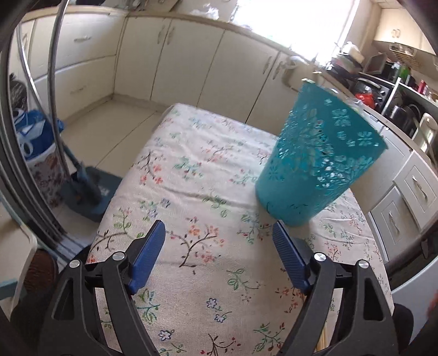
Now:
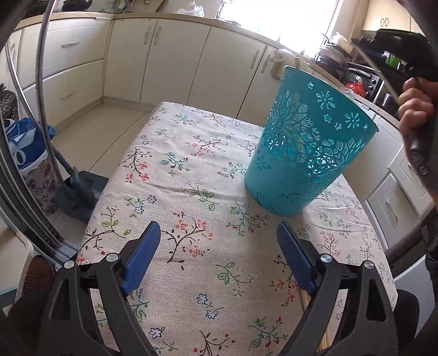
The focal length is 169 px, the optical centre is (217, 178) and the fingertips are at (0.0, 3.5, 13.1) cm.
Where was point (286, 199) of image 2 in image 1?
[295, 210]
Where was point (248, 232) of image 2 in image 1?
[257, 240]
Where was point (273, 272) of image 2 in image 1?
[279, 279]
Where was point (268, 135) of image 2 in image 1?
[282, 146]
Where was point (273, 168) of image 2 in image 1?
[285, 179]
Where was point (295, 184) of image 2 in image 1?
[306, 196]
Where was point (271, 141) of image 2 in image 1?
[286, 153]
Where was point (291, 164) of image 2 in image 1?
[304, 177]
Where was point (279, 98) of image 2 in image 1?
[296, 111]
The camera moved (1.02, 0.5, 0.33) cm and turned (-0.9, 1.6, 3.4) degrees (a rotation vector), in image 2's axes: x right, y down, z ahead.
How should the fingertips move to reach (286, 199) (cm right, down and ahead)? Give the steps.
Match in image 1: (295, 210)
Lens distortion: small
Corrected for the turn = (295, 210) rotated by (0.9, -1.6, -3.4) degrees = (291, 202)
Shift in x = 291 − 286 = 5 px, too small to triangulate
Estimated depth ≈ 18.5 cm
Right of the camera ≈ 8.0 cm
Down from the camera ≈ 2.5 cm
Offset = (right, down, depth) − fingertips = (8.0, 2.5, 18.5) − (0.0, 3.5, 13.1) = (8.0, -1.0, 5.4) cm
Between the fingers? no
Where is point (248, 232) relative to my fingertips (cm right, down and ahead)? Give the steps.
Match in image 1: (257, 240)
Lens distortion: small
Corrected for the turn = (257, 240) rotated by (0.9, -1.6, -3.4) degrees = (255, 234)
Shift in x = 255 − 248 = 7 px, too small to triangulate
Estimated depth ≈ 17.2 cm
Right of the camera ≈ 3.3 cm
Down from the camera ≈ 5.9 cm
Offset = (right, down, depth) − fingertips = (3.3, 5.9, 17.2) − (0.0, 3.5, 13.1) = (3.3, 2.4, 4.1) cm
Between the fingers? no
